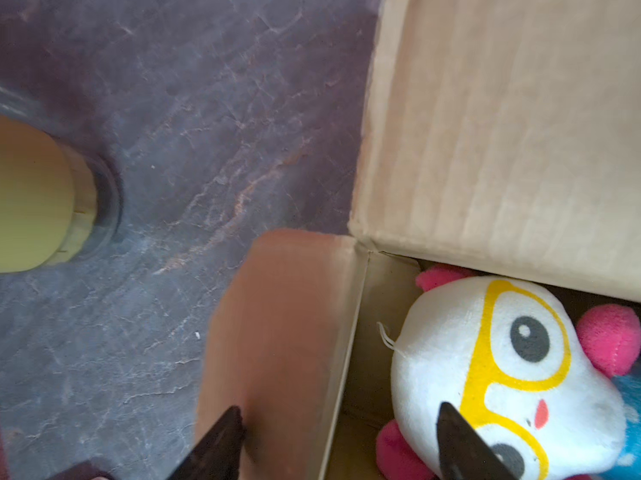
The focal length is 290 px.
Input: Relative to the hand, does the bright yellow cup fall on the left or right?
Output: left
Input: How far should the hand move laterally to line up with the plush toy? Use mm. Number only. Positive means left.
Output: -125
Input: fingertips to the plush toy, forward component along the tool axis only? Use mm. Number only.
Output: 28
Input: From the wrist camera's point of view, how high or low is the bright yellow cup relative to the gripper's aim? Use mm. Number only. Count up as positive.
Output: +42
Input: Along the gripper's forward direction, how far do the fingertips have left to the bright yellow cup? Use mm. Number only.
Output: 127
